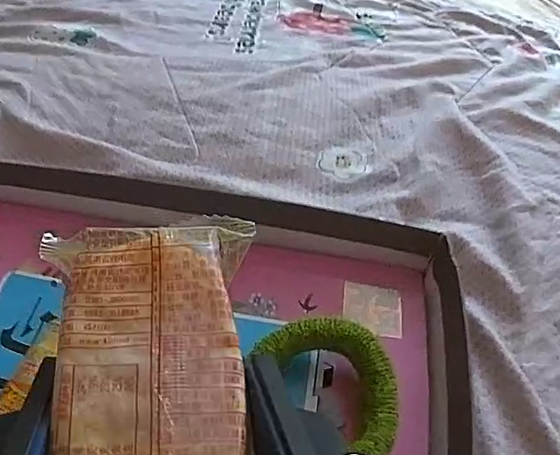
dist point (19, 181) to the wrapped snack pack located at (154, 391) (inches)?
Roughly 9.3 inches.
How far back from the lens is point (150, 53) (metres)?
The depth is 0.429 metres.
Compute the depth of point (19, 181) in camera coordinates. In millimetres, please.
The depth is 279 millimetres.
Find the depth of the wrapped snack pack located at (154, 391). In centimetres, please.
Its depth is about 9.3 centimetres.
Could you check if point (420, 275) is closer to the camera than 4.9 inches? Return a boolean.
false
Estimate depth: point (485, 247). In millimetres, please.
It's about 305 millimetres away.
